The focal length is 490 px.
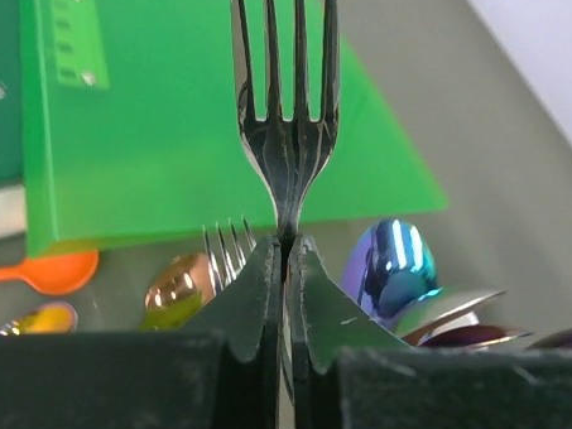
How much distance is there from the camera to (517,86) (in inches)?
21.79

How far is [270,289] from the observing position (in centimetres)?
10.2

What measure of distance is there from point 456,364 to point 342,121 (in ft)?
1.066

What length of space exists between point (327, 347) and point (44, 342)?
0.150 feet

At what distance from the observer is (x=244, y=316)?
0.289 ft

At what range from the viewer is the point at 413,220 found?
42.3 cm

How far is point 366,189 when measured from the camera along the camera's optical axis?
311 mm

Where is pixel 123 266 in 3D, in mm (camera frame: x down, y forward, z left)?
(34, 324, 107)

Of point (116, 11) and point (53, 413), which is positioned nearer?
point (53, 413)

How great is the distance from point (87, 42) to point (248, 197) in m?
0.145

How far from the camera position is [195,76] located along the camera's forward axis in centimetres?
32.1

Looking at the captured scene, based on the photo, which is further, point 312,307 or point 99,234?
point 99,234

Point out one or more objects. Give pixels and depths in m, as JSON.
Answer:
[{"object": "rainbow spoon", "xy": [389, 266], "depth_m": 0.203}, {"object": "silver fork", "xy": [288, 146], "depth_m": 0.130}]

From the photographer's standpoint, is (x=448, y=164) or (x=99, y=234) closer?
(x=99, y=234)

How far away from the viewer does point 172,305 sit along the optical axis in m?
0.313

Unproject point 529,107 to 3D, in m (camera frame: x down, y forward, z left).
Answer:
(-0.120, 0.544, -0.273)

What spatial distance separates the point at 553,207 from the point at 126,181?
423mm

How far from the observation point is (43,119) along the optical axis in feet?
0.827
